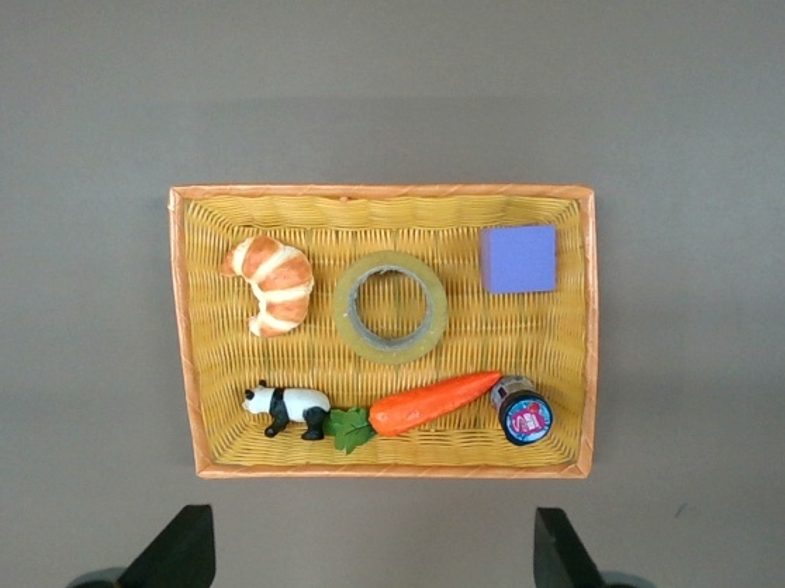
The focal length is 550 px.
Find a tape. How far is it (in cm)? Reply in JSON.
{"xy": [380, 349], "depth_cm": 54.3}
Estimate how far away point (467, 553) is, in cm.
62.5
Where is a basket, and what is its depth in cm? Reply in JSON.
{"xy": [539, 335], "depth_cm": 57.9}
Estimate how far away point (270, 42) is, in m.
0.542
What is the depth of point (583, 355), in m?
0.528
